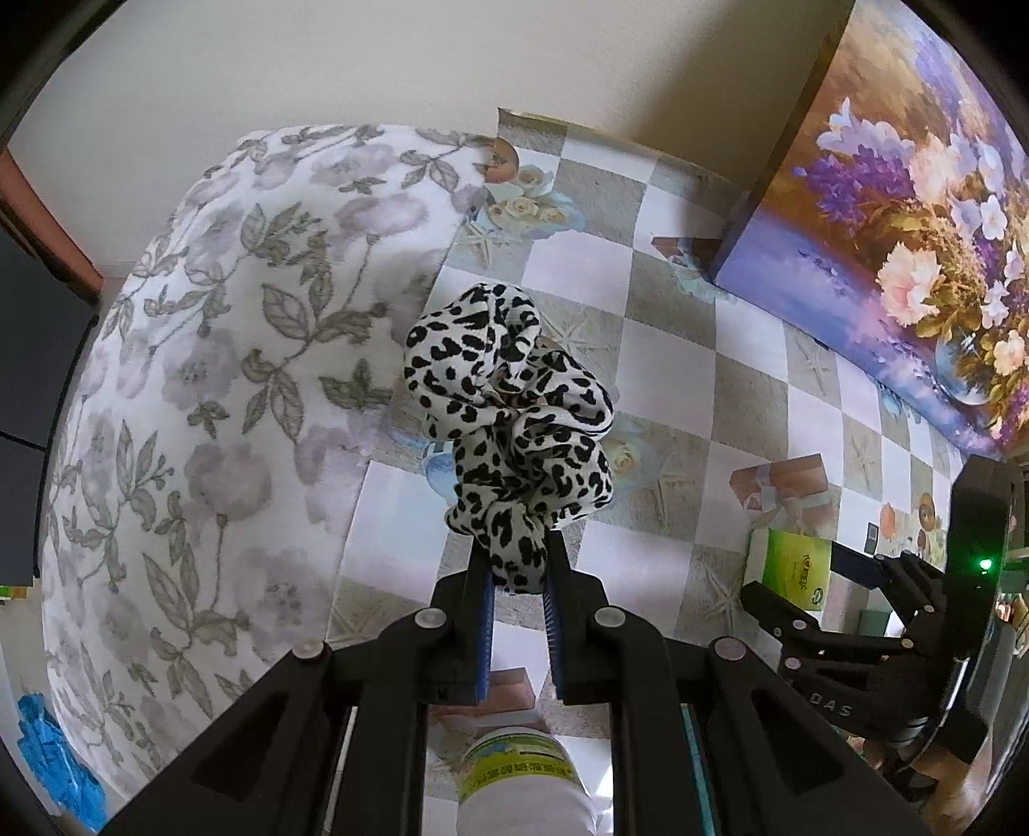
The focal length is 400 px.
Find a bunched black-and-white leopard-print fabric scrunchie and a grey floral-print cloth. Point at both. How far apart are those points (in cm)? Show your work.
Bunched black-and-white leopard-print fabric scrunchie: pixel (515, 411), depth ≈ 11.6 cm
Grey floral-print cloth: pixel (226, 359), depth ≈ 20.1 cm
Offset across the image ≈ 18.9 cm
Depth offset = 20.1 - 11.6 = 8.5 cm
Distance = sqrt(offset across the image^2 + depth offset^2) = sqrt(18.9^2 + 8.5^2) = 20.7 cm
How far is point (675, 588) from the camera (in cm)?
19.6
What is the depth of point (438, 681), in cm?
6.1
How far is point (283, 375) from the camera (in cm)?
20.2
